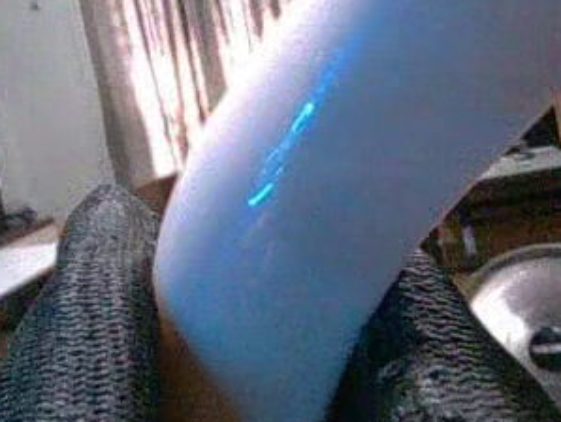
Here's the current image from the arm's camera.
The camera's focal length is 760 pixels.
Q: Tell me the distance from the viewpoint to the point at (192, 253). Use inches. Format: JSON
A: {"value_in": 2.8}
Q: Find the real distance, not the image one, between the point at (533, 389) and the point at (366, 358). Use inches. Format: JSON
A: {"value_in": 0.5}
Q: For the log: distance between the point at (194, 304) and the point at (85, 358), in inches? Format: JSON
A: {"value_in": 0.5}
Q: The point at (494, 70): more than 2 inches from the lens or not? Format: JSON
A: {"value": true}
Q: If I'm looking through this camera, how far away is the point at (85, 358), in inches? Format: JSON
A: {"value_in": 2.3}
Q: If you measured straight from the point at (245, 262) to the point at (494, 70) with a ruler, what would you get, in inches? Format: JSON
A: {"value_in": 1.0}
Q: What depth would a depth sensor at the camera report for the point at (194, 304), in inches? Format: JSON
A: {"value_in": 2.8}
